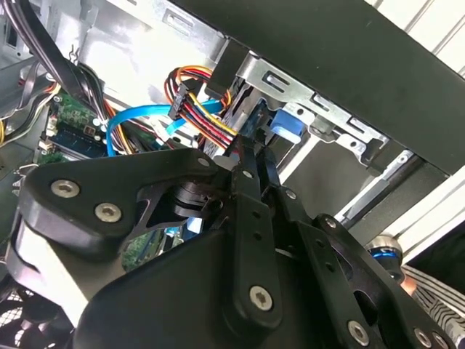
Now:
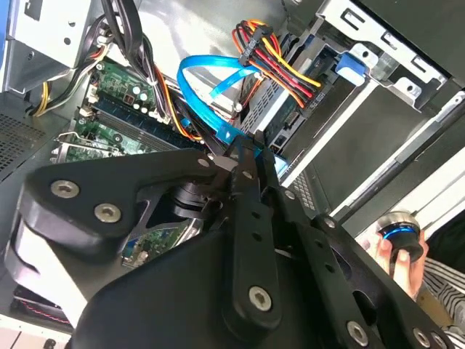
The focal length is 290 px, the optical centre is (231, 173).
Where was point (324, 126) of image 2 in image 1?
hidden
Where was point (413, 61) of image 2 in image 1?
[349, 122]
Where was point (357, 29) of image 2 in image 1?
[283, 91]
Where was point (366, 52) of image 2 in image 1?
[301, 110]
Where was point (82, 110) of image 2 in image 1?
[41, 143]
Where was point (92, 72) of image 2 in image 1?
[50, 104]
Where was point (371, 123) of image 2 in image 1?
[332, 162]
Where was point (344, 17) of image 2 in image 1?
[266, 79]
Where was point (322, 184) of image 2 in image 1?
hidden
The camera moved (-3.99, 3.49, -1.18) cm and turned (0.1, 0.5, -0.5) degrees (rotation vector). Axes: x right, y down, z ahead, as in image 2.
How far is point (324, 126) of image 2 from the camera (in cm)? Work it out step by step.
Match in image 1: hidden, so can't triangulate
Depth ≈ 18.9 cm
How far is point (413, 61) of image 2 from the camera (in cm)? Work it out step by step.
Match in image 1: (349, 122)
Lens distortion: small
Without the rotation = (349, 122) rotated by (-0.1, -0.5, 0.5) degrees = (346, 124)
Shift in x = 346 - 413 = -67 px
Pixels from centre = 346 - 231 = 115 px
Depth = (focal length × move right - pixels from centre × move ahead) / shift = (290 × (-3.99) - 115 × (-1.18)) / (-67) = (-1157.1 - (-135.7)) / (-67) = -1021.4 / (-67) = 15.2 cm
